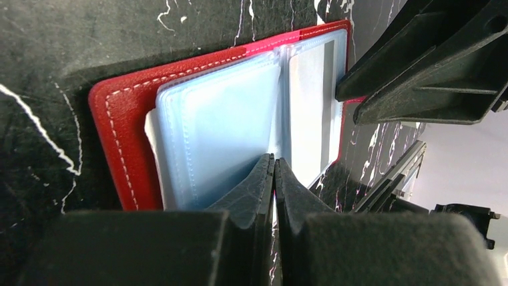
Input: How far is the card holder seen at (246, 110) from me, looking through this camera, in cm?
Output: 12.0
Input: To grab the card holder seen at (246, 110), do I steer left or right?
Output: left
